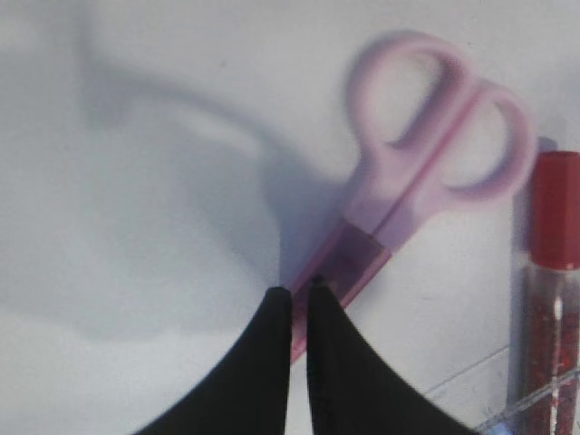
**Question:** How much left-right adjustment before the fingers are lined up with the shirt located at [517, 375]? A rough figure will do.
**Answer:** I don't see the shirt anywhere in the frame.

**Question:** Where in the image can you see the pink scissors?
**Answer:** [411, 182]

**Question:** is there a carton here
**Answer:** No.

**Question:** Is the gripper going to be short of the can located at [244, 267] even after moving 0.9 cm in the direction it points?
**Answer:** I can't answer that: there isn't a can in the photo.

